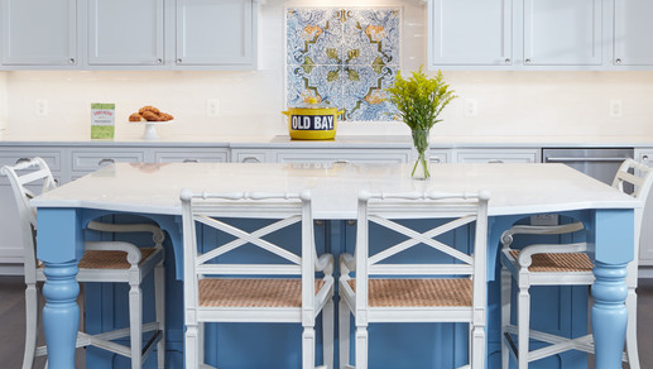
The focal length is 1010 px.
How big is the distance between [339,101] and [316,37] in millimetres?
459

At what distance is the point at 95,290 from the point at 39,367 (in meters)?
0.52

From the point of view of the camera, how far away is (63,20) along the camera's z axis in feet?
21.3

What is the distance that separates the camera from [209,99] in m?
6.87

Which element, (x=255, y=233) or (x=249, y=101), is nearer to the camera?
(x=255, y=233)

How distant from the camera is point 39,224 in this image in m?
3.73

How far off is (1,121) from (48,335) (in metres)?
3.41

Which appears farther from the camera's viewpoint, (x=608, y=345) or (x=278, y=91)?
(x=278, y=91)

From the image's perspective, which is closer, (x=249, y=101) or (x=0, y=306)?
(x=0, y=306)

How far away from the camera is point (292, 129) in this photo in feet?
20.5

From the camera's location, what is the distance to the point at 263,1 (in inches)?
253

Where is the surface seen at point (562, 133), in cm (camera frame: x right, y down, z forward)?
(160, -35, 685)

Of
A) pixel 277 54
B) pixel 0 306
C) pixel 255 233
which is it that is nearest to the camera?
pixel 255 233

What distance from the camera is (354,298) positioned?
3.47 m

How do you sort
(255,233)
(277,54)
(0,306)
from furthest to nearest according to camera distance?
(277,54)
(0,306)
(255,233)

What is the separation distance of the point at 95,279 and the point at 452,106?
3.53m

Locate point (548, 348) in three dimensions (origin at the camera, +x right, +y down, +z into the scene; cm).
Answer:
(88, 65, 403)

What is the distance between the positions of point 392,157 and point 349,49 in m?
0.98

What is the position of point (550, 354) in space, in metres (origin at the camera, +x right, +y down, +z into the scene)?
(0.89, 0.67, 4.04)

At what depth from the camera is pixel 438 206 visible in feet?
10.6

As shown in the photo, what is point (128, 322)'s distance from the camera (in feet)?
14.5

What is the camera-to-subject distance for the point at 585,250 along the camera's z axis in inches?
150

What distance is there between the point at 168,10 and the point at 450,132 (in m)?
2.03
